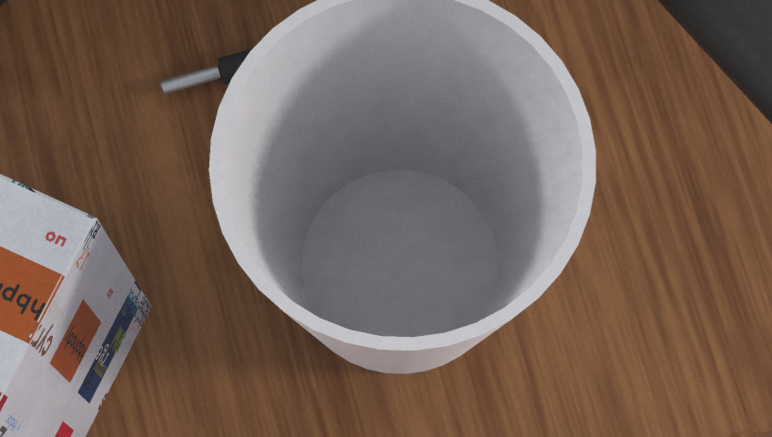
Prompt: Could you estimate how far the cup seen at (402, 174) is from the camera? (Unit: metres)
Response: 0.480 metres.

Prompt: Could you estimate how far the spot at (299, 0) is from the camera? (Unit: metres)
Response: 0.499 metres.

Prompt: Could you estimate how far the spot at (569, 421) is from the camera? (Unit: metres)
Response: 0.465 metres.

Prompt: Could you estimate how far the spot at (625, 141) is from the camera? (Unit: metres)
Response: 0.487 metres.

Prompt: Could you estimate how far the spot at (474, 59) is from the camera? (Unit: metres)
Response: 0.411 metres.

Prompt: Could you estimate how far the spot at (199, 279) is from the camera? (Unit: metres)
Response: 0.476 metres.

